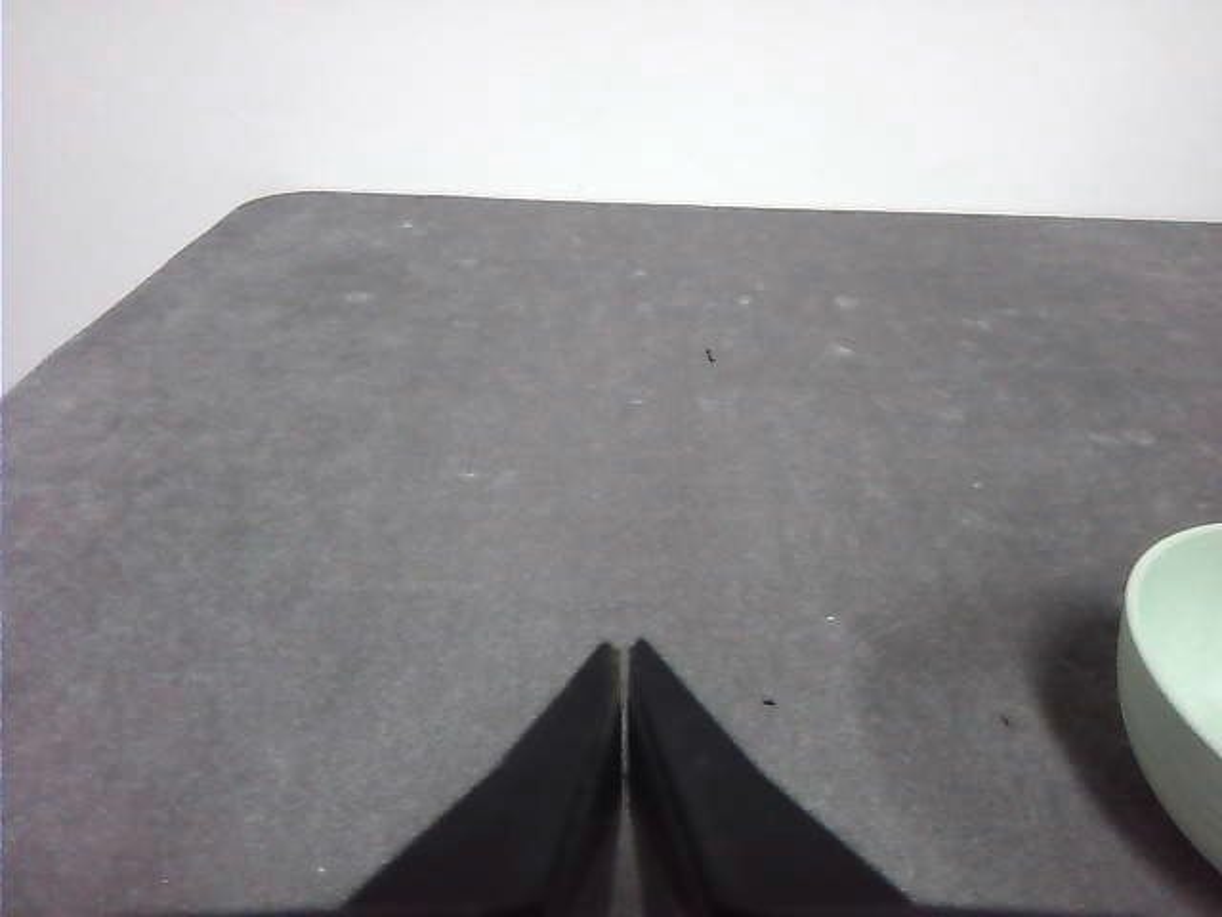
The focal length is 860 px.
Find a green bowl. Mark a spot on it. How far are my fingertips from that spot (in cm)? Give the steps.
Where the fingertips would meet: pixel (632, 668), depth ≈ 12.3 cm
Green bowl: pixel (1169, 736), depth ≈ 21.0 cm
Ahead = object depth - fingertip depth = 21.0 - 12.3 = 8.7 cm
Right of the fingertips ≈ 13.0 cm
Down from the fingertips ≈ 3.7 cm
Total distance = √(ahead² + right² + down²) = √(8.7² + 13.0² + 3.7²) = 16.1 cm
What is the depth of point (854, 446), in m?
0.404
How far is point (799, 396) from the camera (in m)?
0.441
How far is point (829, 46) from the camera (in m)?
0.639
